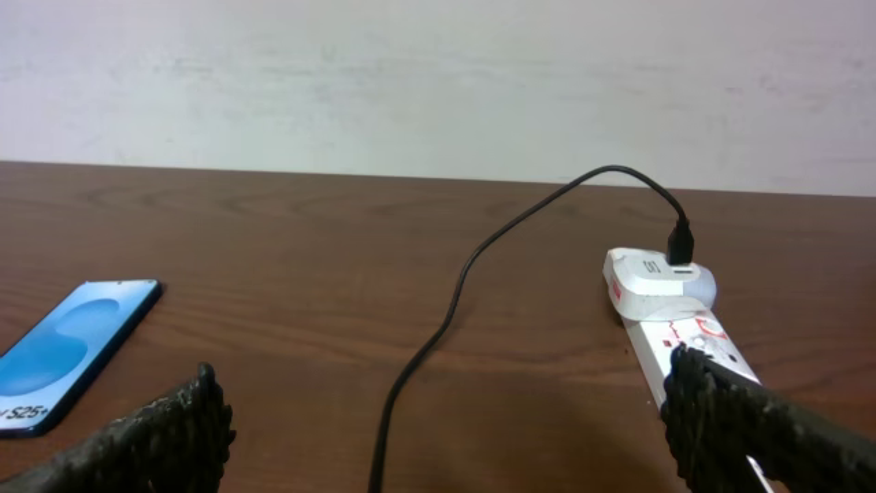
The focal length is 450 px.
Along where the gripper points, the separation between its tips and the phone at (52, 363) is 17.7 cm.
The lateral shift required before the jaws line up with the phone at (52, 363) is 27.4 cm left.
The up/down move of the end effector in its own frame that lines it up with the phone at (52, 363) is 13.7 cm down.
